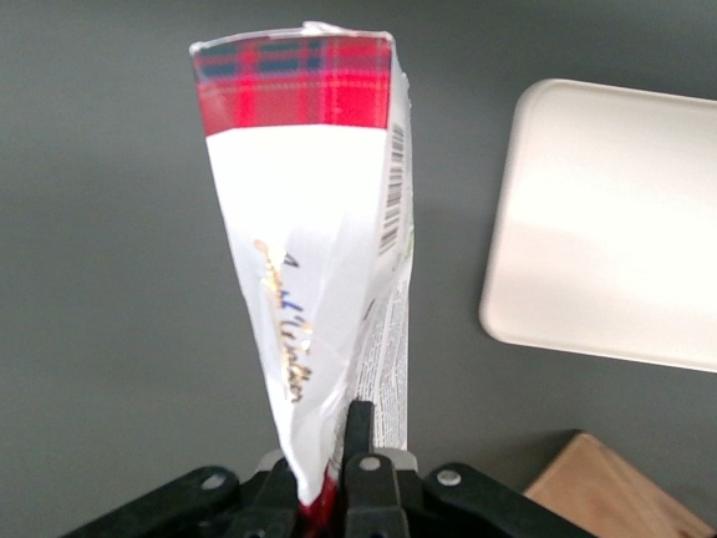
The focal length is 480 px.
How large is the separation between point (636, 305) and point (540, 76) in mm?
252

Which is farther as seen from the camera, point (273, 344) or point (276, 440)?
point (276, 440)

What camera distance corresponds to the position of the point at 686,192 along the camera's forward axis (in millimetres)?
460

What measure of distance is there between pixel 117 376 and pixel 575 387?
51.4cm

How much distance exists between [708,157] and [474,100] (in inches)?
9.19

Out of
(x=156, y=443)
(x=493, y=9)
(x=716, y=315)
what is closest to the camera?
(x=493, y=9)

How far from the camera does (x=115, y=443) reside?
0.581 meters

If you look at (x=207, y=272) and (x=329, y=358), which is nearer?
(x=329, y=358)

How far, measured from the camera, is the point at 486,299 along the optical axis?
0.500 metres

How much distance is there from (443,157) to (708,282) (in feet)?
0.983

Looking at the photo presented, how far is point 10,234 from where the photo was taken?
536 millimetres

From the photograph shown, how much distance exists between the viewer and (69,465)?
59.3 cm

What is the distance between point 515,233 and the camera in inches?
19.04

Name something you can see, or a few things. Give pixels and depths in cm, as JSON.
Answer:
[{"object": "box", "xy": [318, 249], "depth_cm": 9.5}, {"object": "cream-white tray", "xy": [634, 224], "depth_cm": 47.1}]

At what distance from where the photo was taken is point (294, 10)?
46.0 cm

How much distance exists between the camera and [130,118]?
496mm

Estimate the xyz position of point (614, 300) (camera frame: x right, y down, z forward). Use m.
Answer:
(0.265, 0.033, 0.489)

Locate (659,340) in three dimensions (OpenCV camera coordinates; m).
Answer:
(0.316, 0.075, 0.494)
